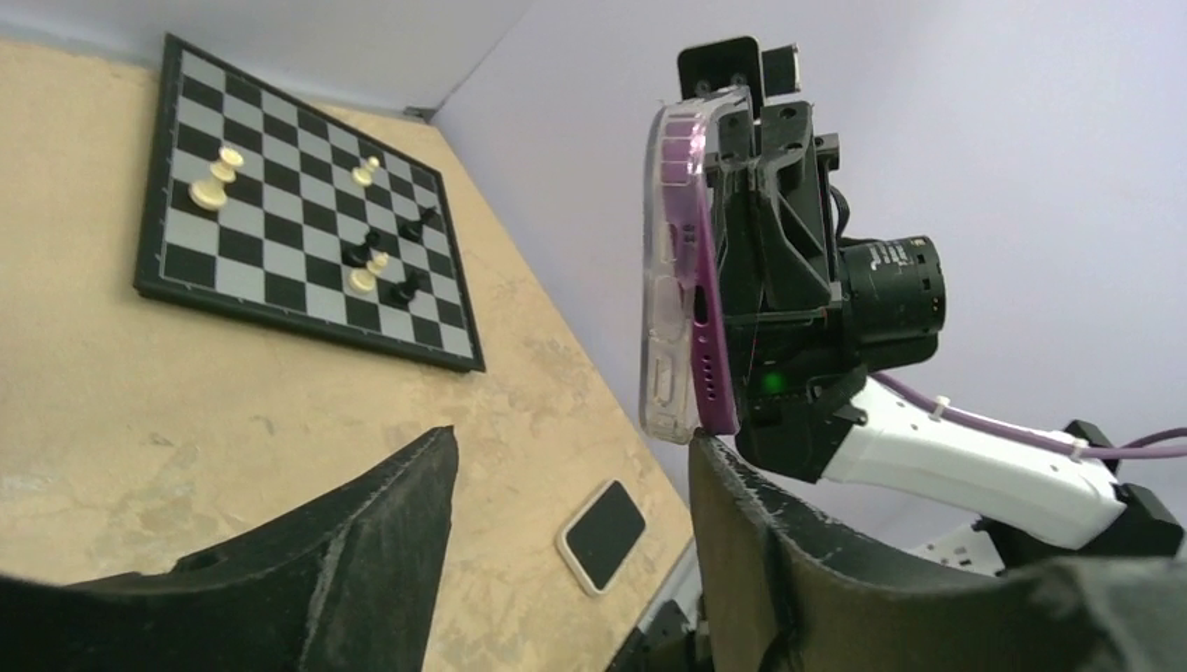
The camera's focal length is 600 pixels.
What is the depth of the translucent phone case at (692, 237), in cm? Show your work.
Real size ≈ 7.4 cm
Opposite edges: (686, 443), (697, 99)
Size in the image = sqrt((697 - 686)^2 + (443 - 99)^2) = 344 px
Distance = focal length * real size / size in the image = 600 * 7.4 / 344 = 12.9 cm
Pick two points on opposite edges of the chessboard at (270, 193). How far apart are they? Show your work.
Real size ≈ 31.3 cm
Opposite edges: (149, 164), (455, 238)
Size in the image = sqrt((455 - 149)^2 + (238 - 164)^2) = 315 px
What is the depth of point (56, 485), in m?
0.339
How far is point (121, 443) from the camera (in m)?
0.372
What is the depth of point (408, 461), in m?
0.116
